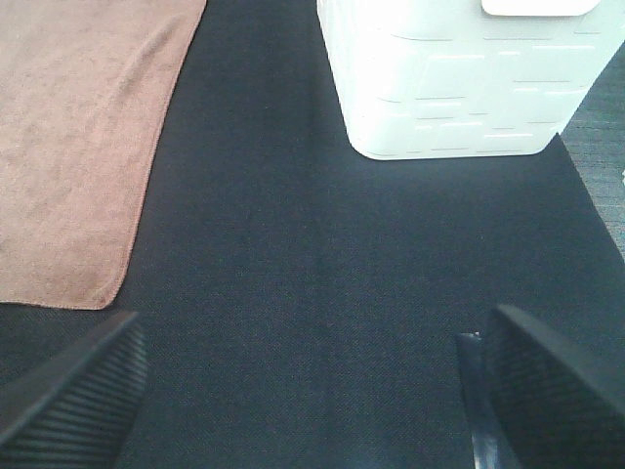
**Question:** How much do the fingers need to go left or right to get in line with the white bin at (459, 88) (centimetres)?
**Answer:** Right by 12.9 cm.

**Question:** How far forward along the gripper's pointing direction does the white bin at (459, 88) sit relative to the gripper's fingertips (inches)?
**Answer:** 12.5 in.

